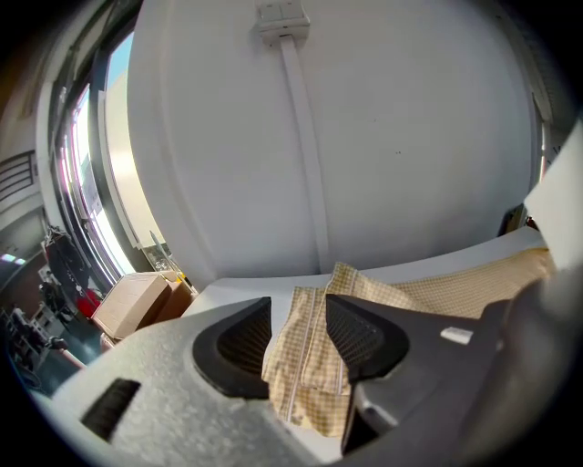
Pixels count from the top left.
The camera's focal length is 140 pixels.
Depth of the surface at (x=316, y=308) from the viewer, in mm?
That's 202 mm.

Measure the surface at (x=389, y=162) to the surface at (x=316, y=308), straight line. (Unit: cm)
Roughly 29.4 cm.

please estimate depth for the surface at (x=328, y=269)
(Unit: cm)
That's 31.4 cm.

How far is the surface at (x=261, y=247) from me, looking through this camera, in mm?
Its depth is about 286 mm.

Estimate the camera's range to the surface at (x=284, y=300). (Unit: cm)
Estimated at 23.0 cm.

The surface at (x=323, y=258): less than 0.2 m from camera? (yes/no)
no

